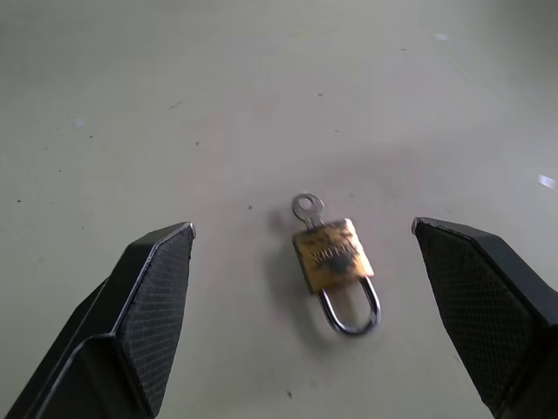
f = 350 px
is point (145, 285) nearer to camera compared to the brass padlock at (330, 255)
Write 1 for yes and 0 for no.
1
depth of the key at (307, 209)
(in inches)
The depth is 5.5 in.
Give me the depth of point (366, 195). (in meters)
Depth: 0.140 m.
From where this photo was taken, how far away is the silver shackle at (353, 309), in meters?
Looks like 0.121 m.
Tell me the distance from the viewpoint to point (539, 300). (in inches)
Its depth is about 2.4 in.
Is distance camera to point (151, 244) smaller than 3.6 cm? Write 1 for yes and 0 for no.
0
